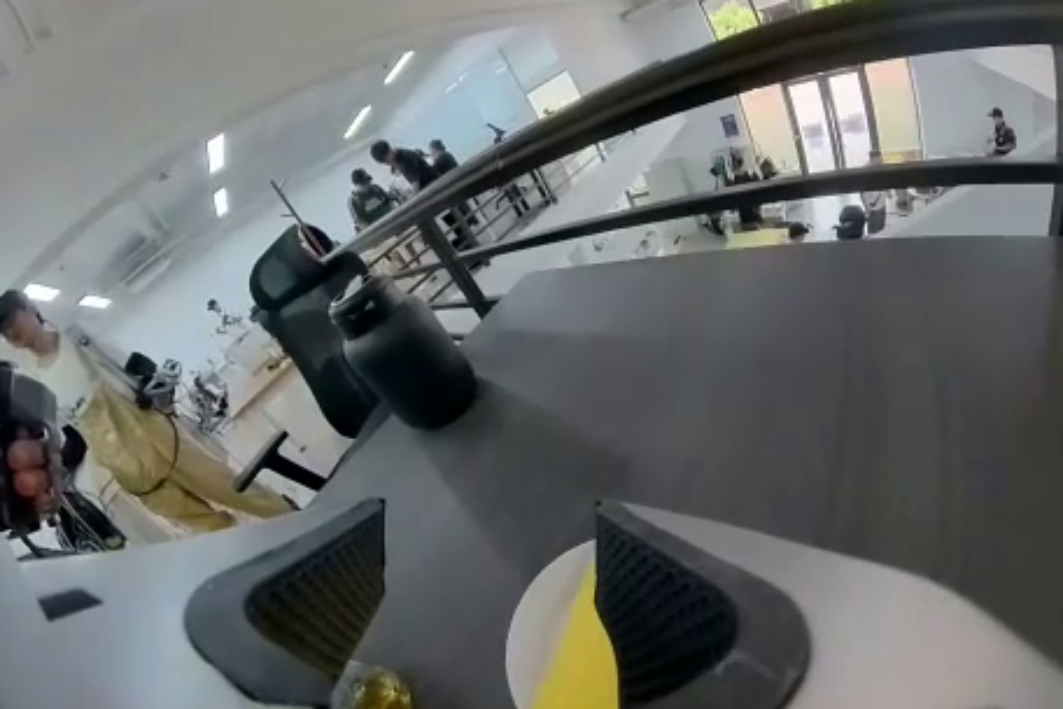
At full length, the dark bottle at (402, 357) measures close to 22 cm.
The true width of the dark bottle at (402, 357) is 13 cm.
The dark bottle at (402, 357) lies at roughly 43 cm from the camera.
